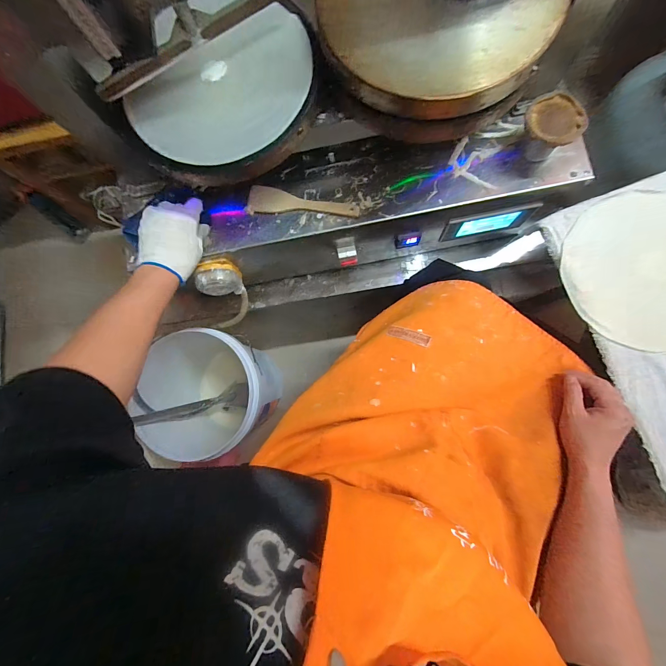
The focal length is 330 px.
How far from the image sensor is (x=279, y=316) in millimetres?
1085

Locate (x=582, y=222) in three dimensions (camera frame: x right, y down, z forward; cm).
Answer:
(42.4, -18.8, 55.7)

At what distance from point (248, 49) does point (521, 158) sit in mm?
474

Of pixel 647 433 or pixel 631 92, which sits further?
pixel 631 92

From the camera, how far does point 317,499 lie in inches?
10.95

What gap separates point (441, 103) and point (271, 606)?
21.04 inches

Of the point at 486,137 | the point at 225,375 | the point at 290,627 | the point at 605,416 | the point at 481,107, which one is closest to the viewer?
the point at 290,627

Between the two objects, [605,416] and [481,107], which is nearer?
[481,107]

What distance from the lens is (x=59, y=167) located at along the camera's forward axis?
3.668ft

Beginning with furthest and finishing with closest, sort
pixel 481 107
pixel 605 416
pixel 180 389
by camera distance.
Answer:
pixel 180 389, pixel 605 416, pixel 481 107

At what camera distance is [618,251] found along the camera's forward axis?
54.1 centimetres

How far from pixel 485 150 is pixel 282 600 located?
26.84 inches

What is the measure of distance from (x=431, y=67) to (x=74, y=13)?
39.6cm

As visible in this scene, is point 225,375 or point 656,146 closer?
point 656,146

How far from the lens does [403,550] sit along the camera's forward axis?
269mm

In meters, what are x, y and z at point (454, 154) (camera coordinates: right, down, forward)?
(0.214, -0.314, 0.579)

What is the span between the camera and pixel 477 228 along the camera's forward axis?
2.185 feet

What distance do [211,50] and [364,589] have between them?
0.65m

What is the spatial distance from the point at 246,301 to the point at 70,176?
36.79 inches

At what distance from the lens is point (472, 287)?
0.53 m

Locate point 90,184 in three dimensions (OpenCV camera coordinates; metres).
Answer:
(-0.871, -0.534, 1.179)

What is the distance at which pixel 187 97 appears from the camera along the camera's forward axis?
1.506 feet

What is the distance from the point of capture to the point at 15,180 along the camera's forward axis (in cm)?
110.7
